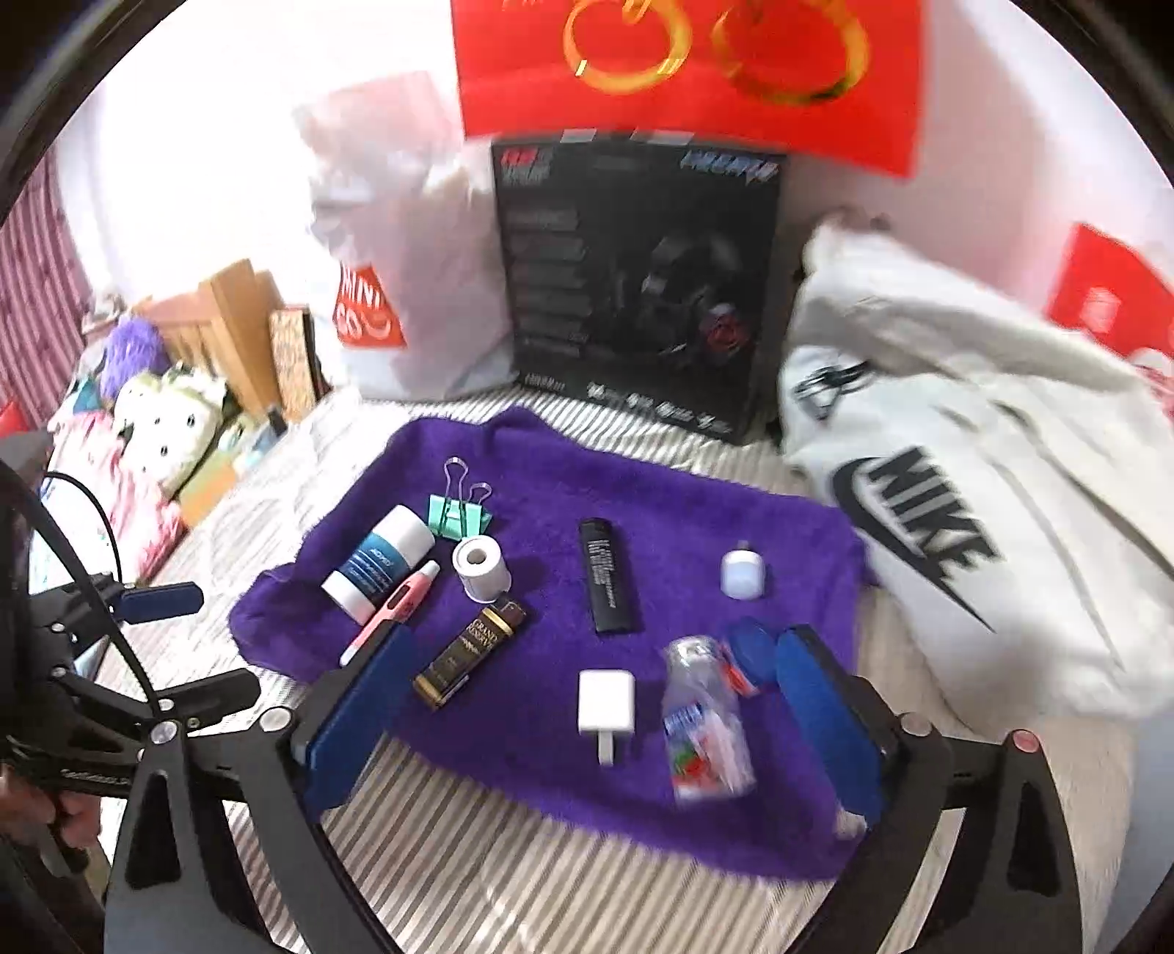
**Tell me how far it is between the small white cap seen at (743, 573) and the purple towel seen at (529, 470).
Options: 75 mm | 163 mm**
163 mm

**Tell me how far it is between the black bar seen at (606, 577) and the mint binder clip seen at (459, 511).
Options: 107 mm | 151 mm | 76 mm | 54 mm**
107 mm

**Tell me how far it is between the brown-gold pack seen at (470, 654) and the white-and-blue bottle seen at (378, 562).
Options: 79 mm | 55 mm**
79 mm

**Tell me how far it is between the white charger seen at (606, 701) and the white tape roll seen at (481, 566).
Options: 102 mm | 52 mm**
102 mm

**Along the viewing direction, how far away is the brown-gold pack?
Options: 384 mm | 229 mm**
229 mm

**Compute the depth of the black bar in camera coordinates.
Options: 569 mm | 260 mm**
260 mm

